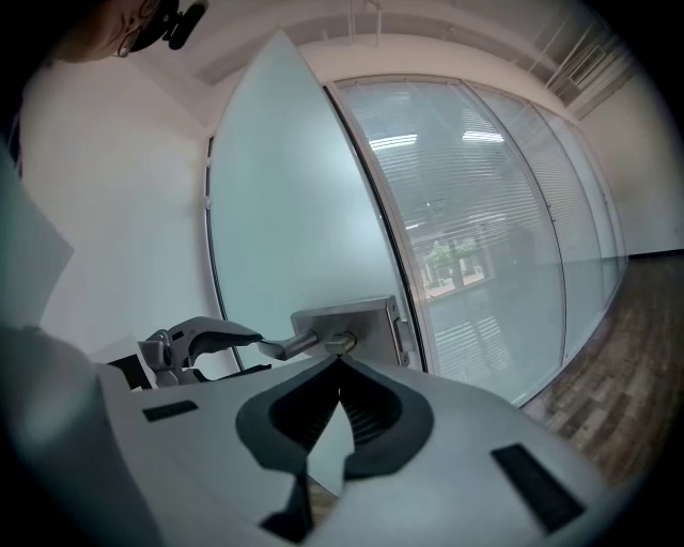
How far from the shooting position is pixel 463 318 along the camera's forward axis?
59.9 centimetres

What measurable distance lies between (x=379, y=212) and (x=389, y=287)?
31.9 centimetres

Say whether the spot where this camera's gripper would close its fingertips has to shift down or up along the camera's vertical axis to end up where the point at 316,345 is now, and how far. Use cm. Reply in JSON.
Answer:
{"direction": "down", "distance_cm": 5.0}

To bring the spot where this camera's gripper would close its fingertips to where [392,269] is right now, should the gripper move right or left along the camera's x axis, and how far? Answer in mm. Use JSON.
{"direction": "right", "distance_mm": 210}

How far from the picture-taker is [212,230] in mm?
734

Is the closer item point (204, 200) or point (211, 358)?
point (211, 358)

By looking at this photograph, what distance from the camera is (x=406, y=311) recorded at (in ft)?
2.058

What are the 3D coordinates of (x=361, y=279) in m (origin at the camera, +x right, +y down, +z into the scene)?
(0.077, 0.022, 0.646)

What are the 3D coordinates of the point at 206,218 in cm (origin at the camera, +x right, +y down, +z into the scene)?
(-78.0, -32.0, 74.0)

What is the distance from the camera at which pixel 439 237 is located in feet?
2.024

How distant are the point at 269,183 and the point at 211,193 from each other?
42.9cm

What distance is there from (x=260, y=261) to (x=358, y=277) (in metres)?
0.449

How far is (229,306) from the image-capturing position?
705 millimetres

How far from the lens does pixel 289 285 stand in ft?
2.205

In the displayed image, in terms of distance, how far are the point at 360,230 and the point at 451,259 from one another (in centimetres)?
40.8

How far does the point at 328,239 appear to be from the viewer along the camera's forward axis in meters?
0.663

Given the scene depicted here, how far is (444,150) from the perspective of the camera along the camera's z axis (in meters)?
0.626

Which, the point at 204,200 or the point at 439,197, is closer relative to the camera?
the point at 439,197

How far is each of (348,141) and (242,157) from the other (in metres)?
0.620

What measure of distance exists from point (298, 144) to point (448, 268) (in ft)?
3.057

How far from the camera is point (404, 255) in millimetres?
617

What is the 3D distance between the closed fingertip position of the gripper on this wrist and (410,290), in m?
0.576

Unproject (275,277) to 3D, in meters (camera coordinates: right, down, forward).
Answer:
(-0.297, 0.014, 0.681)

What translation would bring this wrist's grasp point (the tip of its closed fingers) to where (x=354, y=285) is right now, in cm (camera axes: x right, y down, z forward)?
(5.4, -0.5, 54.1)
